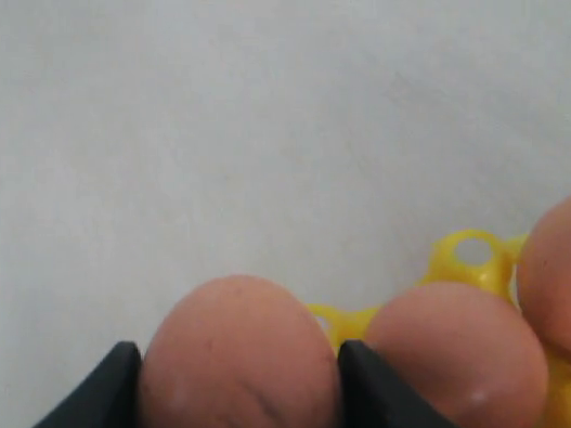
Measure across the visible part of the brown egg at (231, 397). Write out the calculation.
True span ≈ 3.6 cm
Edges: (138, 397), (340, 397)
Span in pixels = 340 − 138 = 202 px
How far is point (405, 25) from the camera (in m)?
0.267
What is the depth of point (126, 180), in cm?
25.9
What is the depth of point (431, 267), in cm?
18.6
